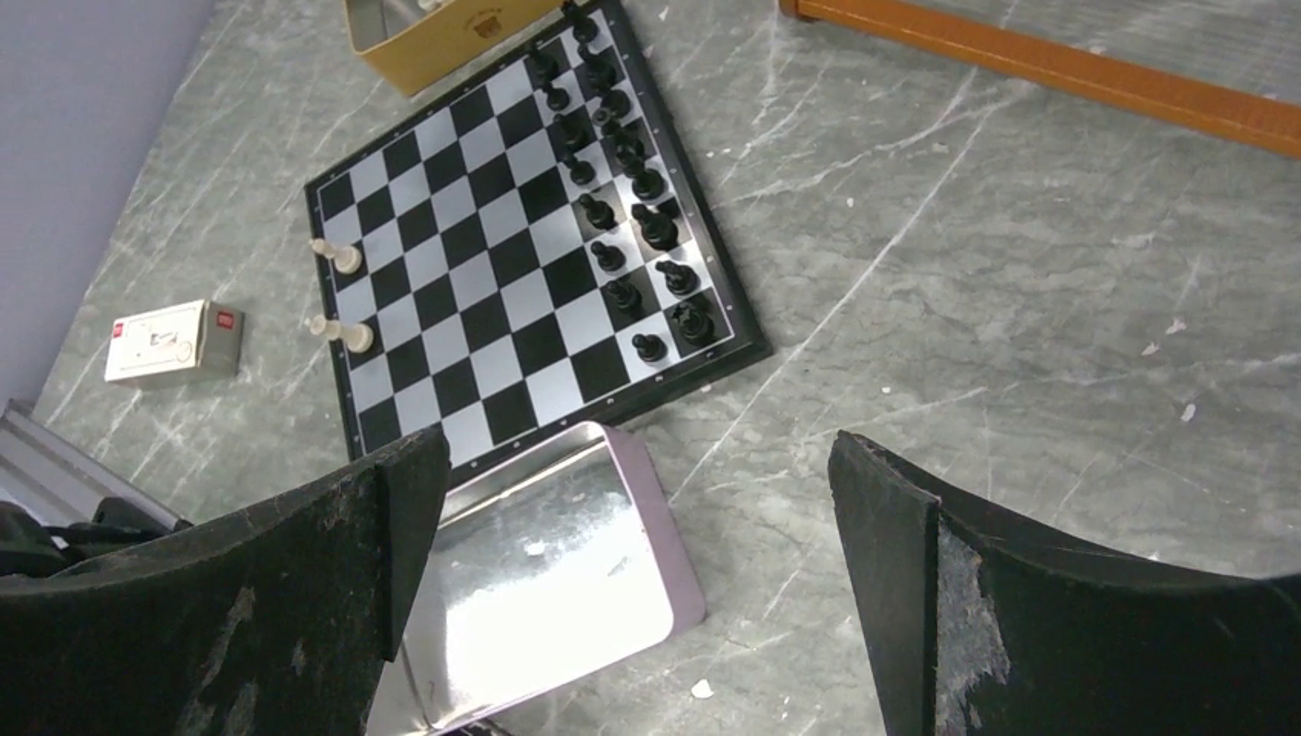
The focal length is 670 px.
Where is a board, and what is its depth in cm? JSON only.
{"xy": [499, 359], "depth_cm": 41.3}
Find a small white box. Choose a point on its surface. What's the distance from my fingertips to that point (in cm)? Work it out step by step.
Where the fingertips would meet: at (636, 448), depth ≈ 14.9 cm
Small white box: at (174, 345), depth ≈ 50.6 cm
Forward = object depth − fingertip depth = 50.6 − 14.9 = 35.7 cm
Right of the fingertips ≈ -36.9 cm
Down from the fingertips ≈ -3.3 cm
Straight-line distance = √(forward² + right² + down²) = √(35.7² + (-36.9)² + (-3.3)²) = 51.4 cm
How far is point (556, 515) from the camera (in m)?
0.390
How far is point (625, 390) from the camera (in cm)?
37.8
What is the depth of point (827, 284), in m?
0.365
